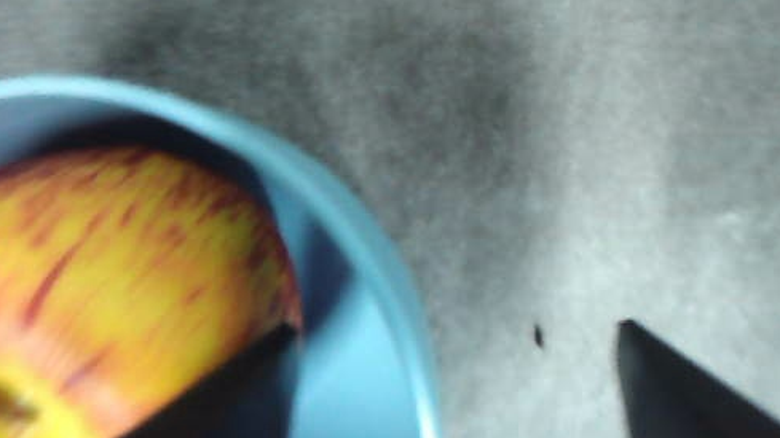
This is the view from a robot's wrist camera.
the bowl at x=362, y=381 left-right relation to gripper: left
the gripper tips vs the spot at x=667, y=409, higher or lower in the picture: higher
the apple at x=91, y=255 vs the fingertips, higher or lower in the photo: higher
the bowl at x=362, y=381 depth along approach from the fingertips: 2 cm
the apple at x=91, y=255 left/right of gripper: left
